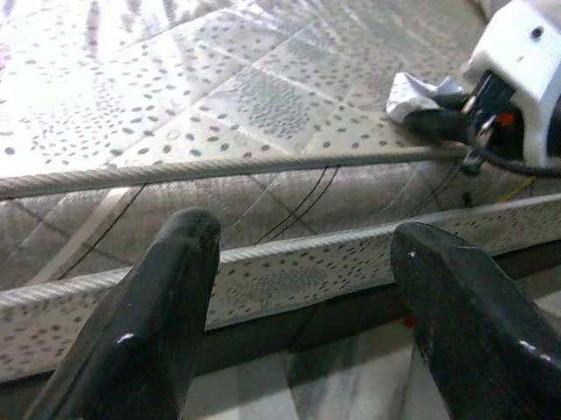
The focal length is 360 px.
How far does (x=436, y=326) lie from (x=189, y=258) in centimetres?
5.4

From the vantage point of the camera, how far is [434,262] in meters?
0.079

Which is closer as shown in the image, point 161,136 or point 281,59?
point 161,136

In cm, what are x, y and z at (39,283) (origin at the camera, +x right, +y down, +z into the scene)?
(-15.4, 4.6, 22.5)

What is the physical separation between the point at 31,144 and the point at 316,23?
1.248ft

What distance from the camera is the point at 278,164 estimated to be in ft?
0.872

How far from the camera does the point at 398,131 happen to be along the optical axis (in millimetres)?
334

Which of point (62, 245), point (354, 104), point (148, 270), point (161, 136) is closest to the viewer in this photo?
point (148, 270)

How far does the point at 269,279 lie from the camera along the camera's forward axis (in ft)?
1.063

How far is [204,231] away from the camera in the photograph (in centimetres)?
8.9

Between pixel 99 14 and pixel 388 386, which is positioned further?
pixel 388 386

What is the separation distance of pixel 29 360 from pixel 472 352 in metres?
0.345

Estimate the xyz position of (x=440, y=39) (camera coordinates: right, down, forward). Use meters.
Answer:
(0.242, -0.263, 0.543)

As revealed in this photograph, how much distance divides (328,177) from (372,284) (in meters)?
0.209

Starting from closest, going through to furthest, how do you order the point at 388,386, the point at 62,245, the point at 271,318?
the point at 62,245 → the point at 271,318 → the point at 388,386

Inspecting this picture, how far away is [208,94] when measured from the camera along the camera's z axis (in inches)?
12.11

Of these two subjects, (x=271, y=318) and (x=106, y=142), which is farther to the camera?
(x=271, y=318)

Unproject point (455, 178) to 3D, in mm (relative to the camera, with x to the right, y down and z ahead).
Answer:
(163, -31, 335)

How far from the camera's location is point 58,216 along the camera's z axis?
212 millimetres

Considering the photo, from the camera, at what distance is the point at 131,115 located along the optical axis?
0.267 metres

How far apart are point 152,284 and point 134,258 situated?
0.195 metres

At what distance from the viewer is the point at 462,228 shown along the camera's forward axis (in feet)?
1.293

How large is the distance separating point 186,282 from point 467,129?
0.833ft
